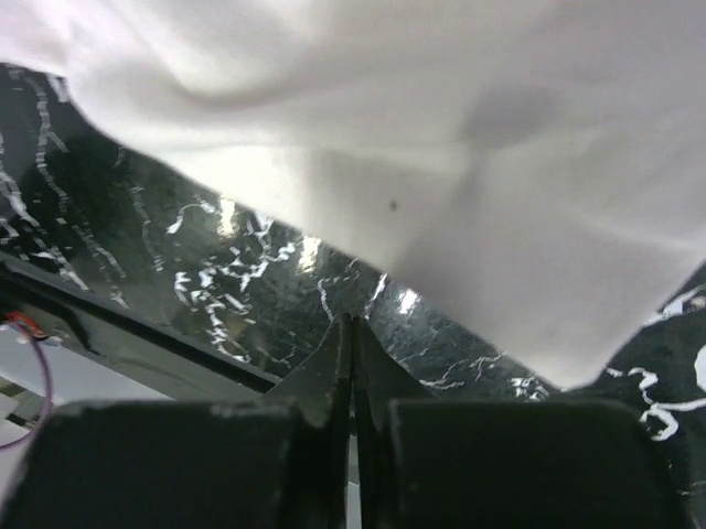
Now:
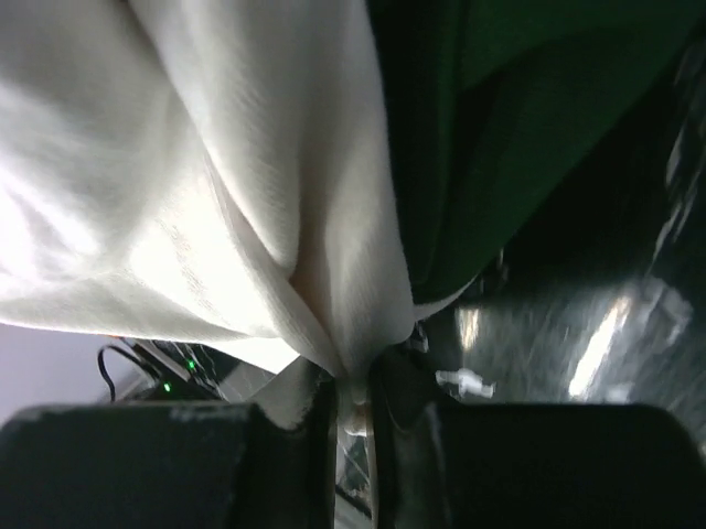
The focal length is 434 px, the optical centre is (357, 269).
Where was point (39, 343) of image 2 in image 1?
out of view
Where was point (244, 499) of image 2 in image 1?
on the gripper
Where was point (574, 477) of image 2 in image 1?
on the gripper
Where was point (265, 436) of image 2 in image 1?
on the gripper
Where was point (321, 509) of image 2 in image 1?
on the gripper
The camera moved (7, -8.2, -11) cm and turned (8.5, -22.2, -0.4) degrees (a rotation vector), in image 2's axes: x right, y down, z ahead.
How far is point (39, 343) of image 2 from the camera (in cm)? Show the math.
In image 1: out of view, so can't triangulate
Depth by eye ≈ 71.8 cm
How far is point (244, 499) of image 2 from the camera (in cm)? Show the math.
In image 1: it moves with the camera, so can't triangulate
Depth by eye ≈ 4.0 cm
